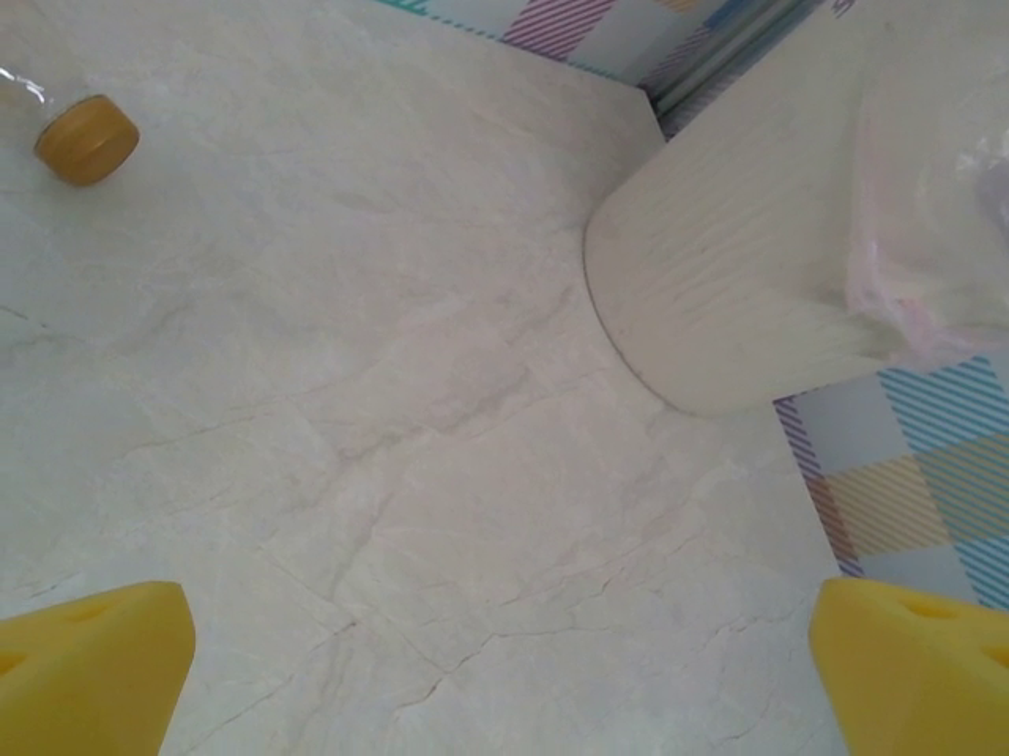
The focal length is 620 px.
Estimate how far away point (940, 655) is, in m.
0.068
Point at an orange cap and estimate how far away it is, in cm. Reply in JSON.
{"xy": [92, 137], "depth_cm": 26.2}
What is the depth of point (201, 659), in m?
0.253
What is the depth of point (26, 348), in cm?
25.5
